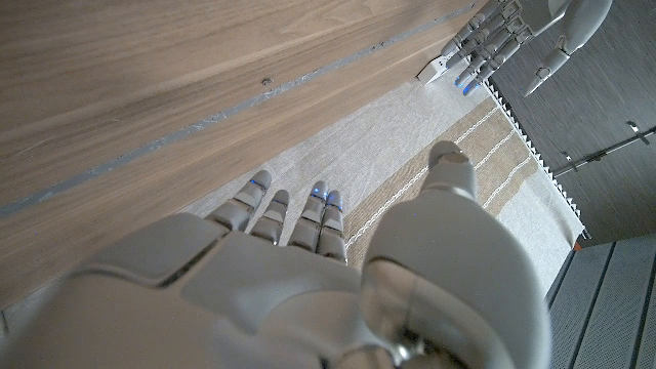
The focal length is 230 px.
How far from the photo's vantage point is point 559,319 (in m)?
1.307

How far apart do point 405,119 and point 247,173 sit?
0.522 metres

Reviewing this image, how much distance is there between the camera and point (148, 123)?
0.238 m

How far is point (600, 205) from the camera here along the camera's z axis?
1.499 metres

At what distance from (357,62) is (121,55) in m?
0.358

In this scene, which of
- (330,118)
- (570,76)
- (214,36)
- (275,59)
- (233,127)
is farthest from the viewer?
(570,76)

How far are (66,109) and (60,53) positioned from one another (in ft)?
0.157

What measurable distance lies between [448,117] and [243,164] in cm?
71.1

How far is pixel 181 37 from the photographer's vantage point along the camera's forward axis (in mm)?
186

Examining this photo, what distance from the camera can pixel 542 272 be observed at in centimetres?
77.2

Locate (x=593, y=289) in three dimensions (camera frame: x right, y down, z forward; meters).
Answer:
(1.556, 0.534, 1.356)

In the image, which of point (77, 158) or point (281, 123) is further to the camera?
point (281, 123)

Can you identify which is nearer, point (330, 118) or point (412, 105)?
point (330, 118)

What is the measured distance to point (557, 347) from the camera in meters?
1.213

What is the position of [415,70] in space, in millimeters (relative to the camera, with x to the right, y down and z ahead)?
(276, -374, 755)

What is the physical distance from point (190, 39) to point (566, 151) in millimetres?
2107

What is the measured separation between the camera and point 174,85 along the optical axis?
0.722ft

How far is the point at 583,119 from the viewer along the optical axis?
1.401 m

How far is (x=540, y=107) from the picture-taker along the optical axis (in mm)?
1491

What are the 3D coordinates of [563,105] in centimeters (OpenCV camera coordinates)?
(144.8, -50.6, 142.8)

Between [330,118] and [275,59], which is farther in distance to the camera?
[330,118]

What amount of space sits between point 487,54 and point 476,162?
49.8cm

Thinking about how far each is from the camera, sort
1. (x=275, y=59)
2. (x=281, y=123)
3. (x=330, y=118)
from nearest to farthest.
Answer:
1. (x=275, y=59)
2. (x=281, y=123)
3. (x=330, y=118)
